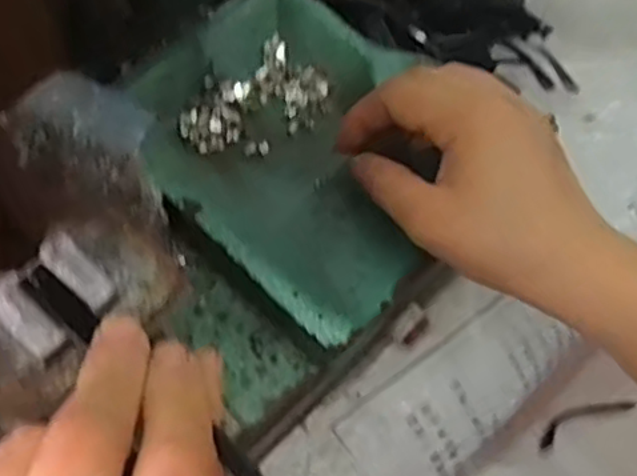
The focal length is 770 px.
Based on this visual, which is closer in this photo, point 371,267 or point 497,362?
point 371,267

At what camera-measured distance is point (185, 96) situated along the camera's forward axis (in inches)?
16.51

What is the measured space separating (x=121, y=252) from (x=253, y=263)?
0.13 m

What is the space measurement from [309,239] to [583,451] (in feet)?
1.10

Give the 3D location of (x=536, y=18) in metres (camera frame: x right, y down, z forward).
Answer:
(0.136, -0.138, 0.487)

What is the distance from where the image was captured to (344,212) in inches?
15.71

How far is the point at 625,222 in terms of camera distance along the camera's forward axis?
0.46m

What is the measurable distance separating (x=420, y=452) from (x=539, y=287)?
13.0 centimetres

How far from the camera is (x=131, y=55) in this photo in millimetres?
412

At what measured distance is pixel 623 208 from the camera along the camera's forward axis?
0.46 meters

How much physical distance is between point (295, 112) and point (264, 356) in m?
0.14

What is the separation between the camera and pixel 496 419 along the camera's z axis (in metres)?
0.42

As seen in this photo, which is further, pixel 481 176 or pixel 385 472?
pixel 385 472

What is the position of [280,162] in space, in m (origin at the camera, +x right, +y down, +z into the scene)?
(-0.020, -0.041, 0.414)

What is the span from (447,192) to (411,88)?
0.174ft

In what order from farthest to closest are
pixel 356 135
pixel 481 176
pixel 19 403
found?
pixel 356 135, pixel 481 176, pixel 19 403

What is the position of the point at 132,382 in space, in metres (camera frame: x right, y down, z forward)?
(-0.047, 0.037, 0.196)

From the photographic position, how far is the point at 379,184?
0.35m

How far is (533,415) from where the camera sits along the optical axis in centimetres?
59.9

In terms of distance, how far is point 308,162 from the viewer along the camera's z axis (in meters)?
0.41

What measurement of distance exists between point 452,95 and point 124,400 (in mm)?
207

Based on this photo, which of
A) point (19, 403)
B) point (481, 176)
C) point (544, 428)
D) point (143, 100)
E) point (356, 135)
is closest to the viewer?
point (19, 403)
